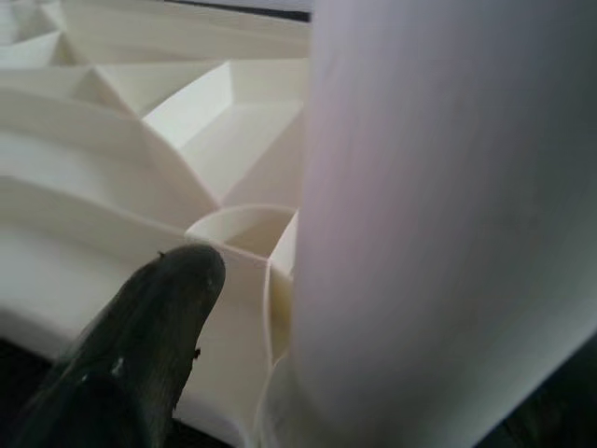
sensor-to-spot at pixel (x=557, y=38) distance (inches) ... 1.3
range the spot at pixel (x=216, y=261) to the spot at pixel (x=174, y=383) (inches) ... 1.2
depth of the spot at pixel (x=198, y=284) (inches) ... 3.1
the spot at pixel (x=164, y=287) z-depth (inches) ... 2.9
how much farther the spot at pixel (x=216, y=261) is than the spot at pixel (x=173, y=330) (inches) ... 0.8
